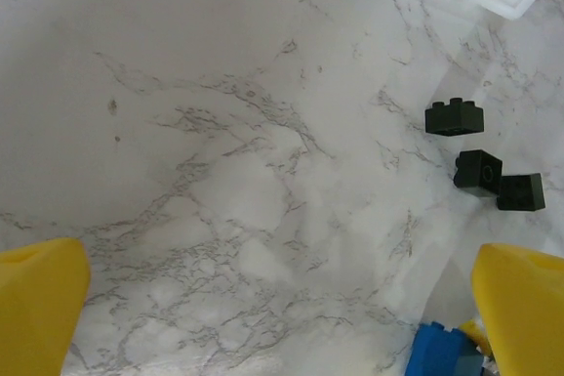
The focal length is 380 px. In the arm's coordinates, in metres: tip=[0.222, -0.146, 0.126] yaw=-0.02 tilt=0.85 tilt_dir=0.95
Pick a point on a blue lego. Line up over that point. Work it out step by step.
Blue lego: at (443, 354)
Spot straight below the gripper: (155, 228)
Gap right in the image: about 0.189 m
Gap up in the image: about -0.086 m
Image right, in the arm's axes = (cos(yaw), sin(yaw)) = (cos(-0.02), sin(-0.02)) = (1.000, -0.020)
Image up, in the arm's axes = (-sin(yaw), cos(yaw)) = (0.020, 1.000)
Move = gap right * image right + gap up * image up = 0.189 * (1.000, -0.020) + (-0.086) * (0.020, 1.000) = (0.187, -0.090) m
Target = tip + move = (0.222, -0.146) + (0.187, -0.090) = (0.409, -0.236) m
Distance to move = sqrt(0.187^2 + (-0.090)^2) = 0.208 m
Already lined up (within 0.02 m)? 0.208 >= 0.02, so no
